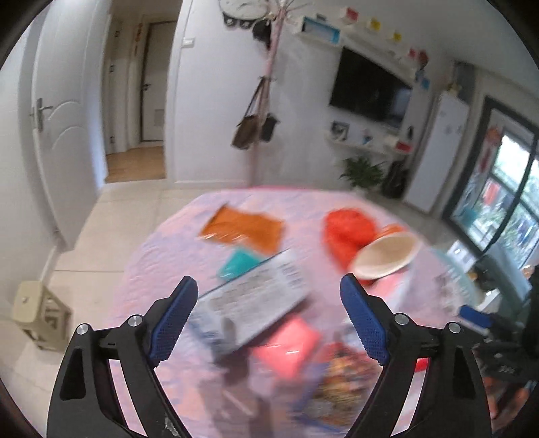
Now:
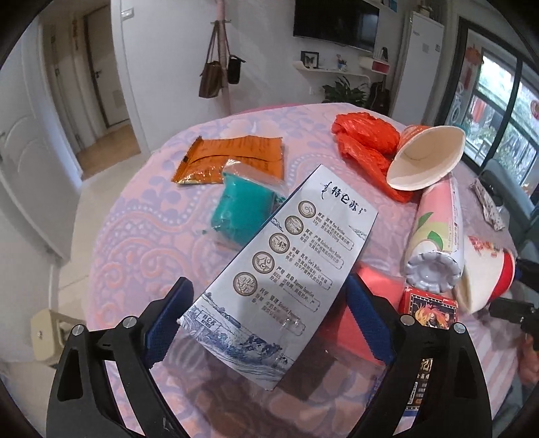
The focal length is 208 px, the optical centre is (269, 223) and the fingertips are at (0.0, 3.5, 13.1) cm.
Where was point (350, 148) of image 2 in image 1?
[332, 238]
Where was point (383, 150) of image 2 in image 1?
[357, 243]
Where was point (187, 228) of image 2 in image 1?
[202, 270]
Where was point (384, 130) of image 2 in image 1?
[363, 227]
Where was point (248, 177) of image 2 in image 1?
[251, 248]
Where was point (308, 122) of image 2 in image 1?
[309, 210]
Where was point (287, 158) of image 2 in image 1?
[283, 238]
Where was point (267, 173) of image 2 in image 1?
[264, 248]
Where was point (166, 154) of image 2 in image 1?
[197, 209]
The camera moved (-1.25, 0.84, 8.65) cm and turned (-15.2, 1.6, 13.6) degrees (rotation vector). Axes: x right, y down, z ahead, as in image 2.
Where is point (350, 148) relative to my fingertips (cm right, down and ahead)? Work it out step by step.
Match in image 1: (332, 238)
Lens distortion: too large to triangulate
Depth ≈ 19.3 cm
Right of the camera ≈ 8.4 cm
Down from the camera ≈ -7.7 cm
From the fingertips = (right, down, depth) − fingertips = (8.4, -7.7, 19.3) − (0.0, 3.5, 13.1) = (8.4, -11.2, 6.2) cm
If I closed now, would that point be between the fingertips? no
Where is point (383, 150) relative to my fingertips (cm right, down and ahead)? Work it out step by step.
Match in image 1: (357, 243)
Lens distortion: too large to triangulate
Depth ≈ 20.2 cm
Right of the camera ≈ 13.1 cm
Down from the camera ≈ -8.3 cm
From the fingertips = (right, down, depth) − fingertips = (13.1, -8.3, 20.2) − (0.0, 3.5, 13.1) = (13.1, -11.8, 7.1) cm
If I closed now, would that point be between the fingertips? no
